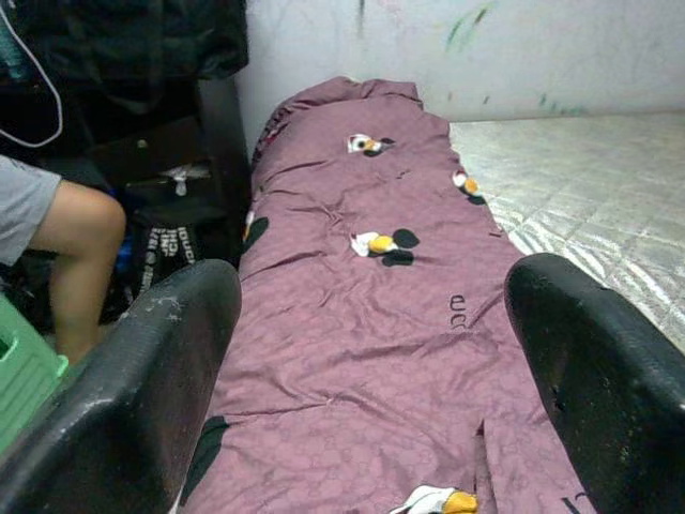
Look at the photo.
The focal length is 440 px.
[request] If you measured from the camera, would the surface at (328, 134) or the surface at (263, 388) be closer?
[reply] surface at (263, 388)
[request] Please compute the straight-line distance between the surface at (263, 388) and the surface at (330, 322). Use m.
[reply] 0.132
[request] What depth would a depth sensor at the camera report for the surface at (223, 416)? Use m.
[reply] 0.488
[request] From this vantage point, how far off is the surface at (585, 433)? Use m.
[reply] 0.072
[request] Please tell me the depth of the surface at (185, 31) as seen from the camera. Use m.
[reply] 0.880
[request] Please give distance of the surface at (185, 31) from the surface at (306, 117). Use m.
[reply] 0.369
